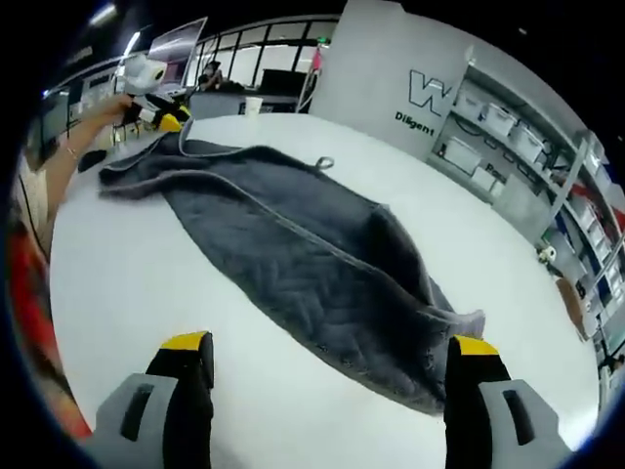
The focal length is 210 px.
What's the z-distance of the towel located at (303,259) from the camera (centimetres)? It's roughly 19.8 cm from the lens.
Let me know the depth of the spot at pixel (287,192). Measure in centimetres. 29.1 cm or so.
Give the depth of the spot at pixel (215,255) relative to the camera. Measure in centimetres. Roughly 17.8 cm.
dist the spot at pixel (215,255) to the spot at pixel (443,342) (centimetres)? I'd say 20.8 cm.
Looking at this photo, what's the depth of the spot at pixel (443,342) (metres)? I'd estimate 0.117 m.
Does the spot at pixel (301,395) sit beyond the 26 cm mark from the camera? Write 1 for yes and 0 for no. 0
